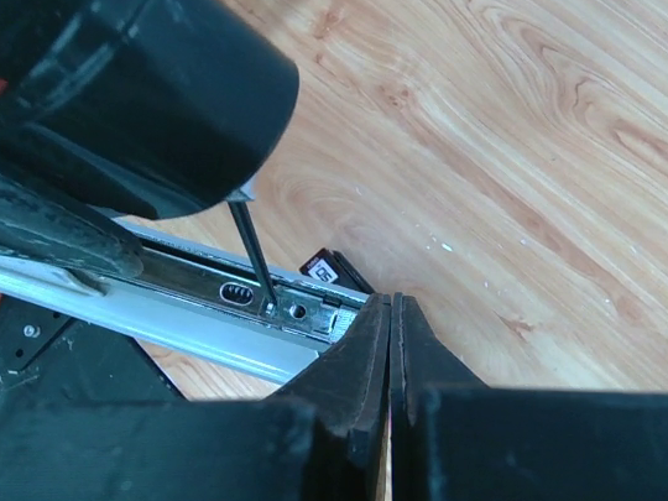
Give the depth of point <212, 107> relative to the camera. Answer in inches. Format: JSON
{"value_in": 2.5}

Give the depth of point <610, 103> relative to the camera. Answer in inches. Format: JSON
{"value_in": 14.5}

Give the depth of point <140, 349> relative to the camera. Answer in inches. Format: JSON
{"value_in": 16.5}

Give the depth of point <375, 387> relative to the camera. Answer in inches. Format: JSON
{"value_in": 3.3}

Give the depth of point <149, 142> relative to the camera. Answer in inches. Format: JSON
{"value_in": 2.6}

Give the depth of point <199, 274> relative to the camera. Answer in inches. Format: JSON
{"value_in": 6.0}

